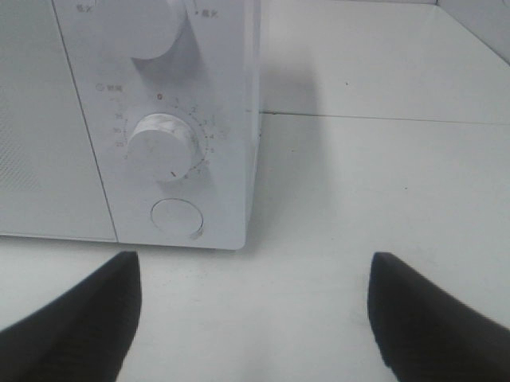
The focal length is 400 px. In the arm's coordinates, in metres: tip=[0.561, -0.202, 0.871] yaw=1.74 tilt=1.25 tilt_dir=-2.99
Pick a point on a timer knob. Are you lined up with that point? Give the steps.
Timer knob: pixel (161, 145)
Where the gripper would land if it went straight down: below the picture
Gap right in the picture ≈ -0.049 m
Gap up in the picture ≈ 0.107 m
Picture right, in the arm's axes = (cos(yaw), sin(yaw)) = (cos(1.74), sin(1.74)) = (-0.168, 0.986)
Picture up, in the arm's axes = (-sin(yaw), cos(yaw)) = (-0.986, -0.168)
Move = gap right × picture right + gap up × picture up = -0.049 × (-0.168, 0.986) + 0.107 × (-0.986, -0.168) = (-0.097, -0.066) m
New position = tip + move = (0.561, -0.202) + (-0.097, -0.066) = (0.464, -0.268) m
Length of the move = √((-0.097)² + (-0.066)²) = 0.117 m
Lined up (within 0.02 m)? 0.117 ≥ 0.02, so no
